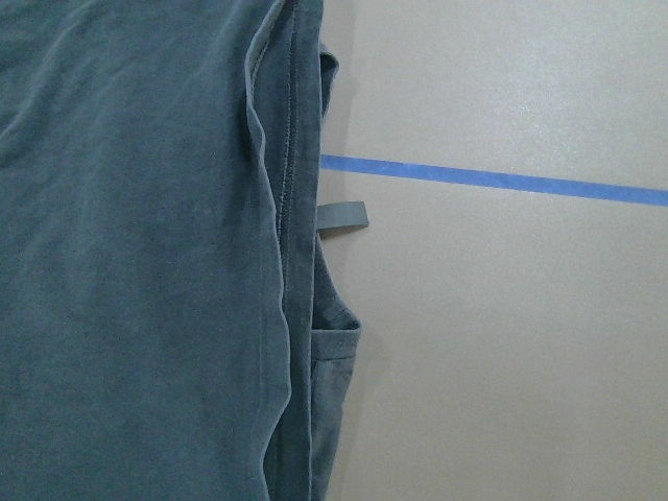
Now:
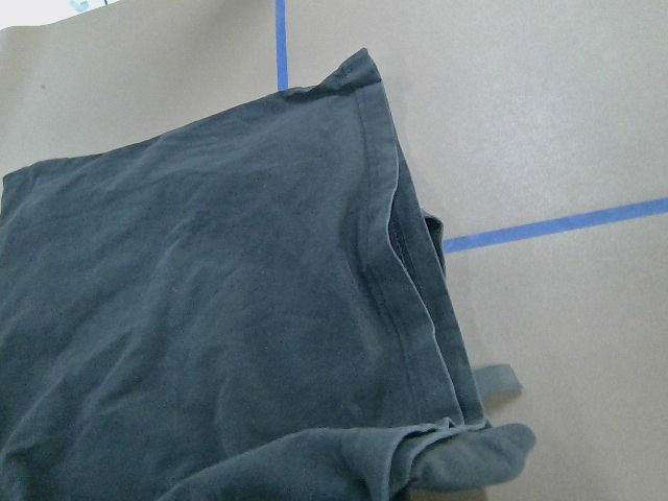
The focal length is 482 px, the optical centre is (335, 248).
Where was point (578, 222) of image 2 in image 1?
[516, 183]
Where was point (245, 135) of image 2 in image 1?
out of view
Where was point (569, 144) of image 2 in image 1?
[542, 99]
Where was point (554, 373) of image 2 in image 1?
[433, 319]
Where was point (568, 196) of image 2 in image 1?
[518, 153]
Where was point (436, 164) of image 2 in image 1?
[404, 77]
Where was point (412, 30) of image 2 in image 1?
out of view
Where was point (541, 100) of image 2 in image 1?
[535, 41]
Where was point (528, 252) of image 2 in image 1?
[457, 197]
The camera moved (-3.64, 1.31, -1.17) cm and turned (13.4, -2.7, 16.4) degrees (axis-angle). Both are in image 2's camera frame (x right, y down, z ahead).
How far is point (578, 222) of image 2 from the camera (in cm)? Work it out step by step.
Match in image 1: (516, 183)
Lens distortion: small
Without the rotation = (516, 183) rotated by (-13.4, 2.7, -16.4) degrees = (529, 243)
Shift in x = 529 - 578 = -49 px
Pixels from centre = 529 - 335 = 194 px
Depth = (focal length * move right - pixels from centre * move ahead) / shift = (482 * (-3.64) - 194 * (-1.17)) / (-49) = (-1754.48 - (-226.98)) / (-49) = -1527.5 / (-49) = 31.2 cm
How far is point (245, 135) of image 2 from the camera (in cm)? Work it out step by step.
Match in image 1: out of view, so can't triangulate
Depth: about 40.6 cm
